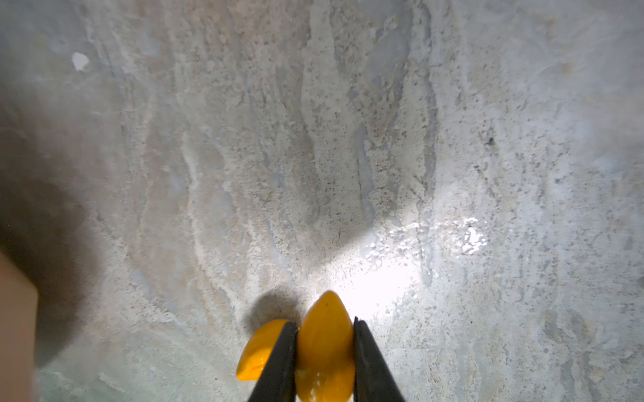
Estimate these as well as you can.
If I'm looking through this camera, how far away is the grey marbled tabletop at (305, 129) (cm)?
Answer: 11.1 cm
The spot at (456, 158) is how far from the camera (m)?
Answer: 0.107 m
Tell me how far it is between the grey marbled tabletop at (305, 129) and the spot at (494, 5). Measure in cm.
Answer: 8.4 cm
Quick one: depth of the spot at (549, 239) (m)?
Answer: 0.112 m
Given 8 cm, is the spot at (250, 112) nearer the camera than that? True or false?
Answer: false
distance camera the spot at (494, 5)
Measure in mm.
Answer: 90 mm
